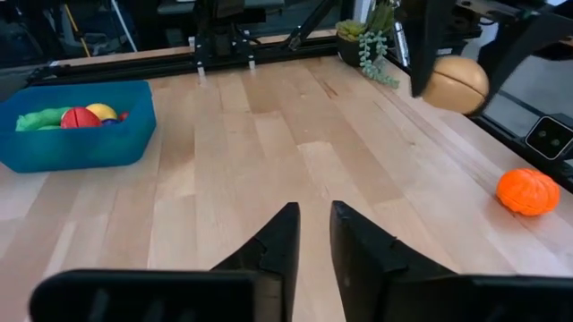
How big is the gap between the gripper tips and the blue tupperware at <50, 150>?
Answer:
39.3 cm from the fingertips.
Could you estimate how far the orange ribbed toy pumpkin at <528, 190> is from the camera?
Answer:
It's about 29.1 cm away.
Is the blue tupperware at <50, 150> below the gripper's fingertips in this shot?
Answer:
No.
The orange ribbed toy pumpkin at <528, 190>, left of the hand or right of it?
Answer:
My answer: right.
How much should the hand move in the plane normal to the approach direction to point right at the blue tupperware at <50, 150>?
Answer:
It's 30.6 cm left and 5.0 cm down.
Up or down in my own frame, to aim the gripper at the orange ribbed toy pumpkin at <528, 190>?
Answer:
Move down.
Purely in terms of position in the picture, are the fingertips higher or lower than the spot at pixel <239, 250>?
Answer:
In the picture, the fingertips appear higher than the spot at pixel <239, 250>.
